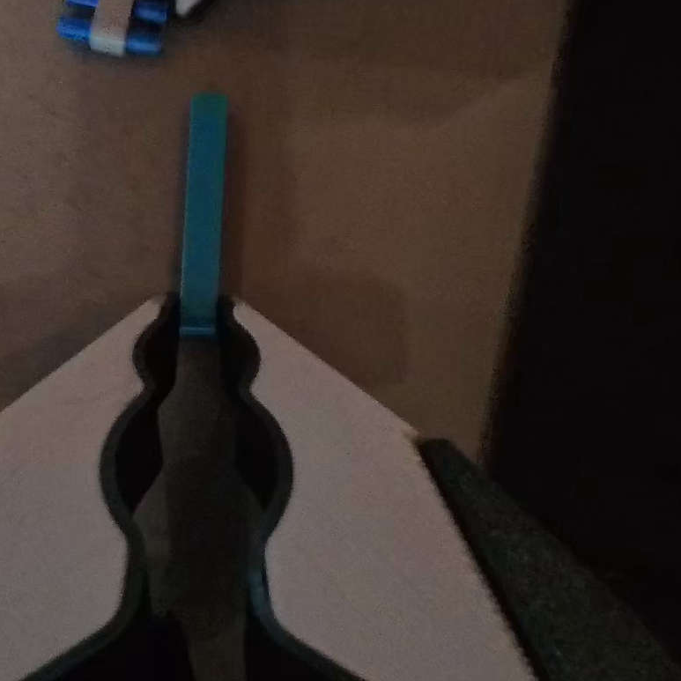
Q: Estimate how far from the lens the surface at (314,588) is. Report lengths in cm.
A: 7.5
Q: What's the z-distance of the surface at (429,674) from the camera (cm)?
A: 6.8
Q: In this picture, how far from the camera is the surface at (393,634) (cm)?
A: 7.1
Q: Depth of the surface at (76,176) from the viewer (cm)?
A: 15.4
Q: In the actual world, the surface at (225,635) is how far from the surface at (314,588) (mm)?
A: 76
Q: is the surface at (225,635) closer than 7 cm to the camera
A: no
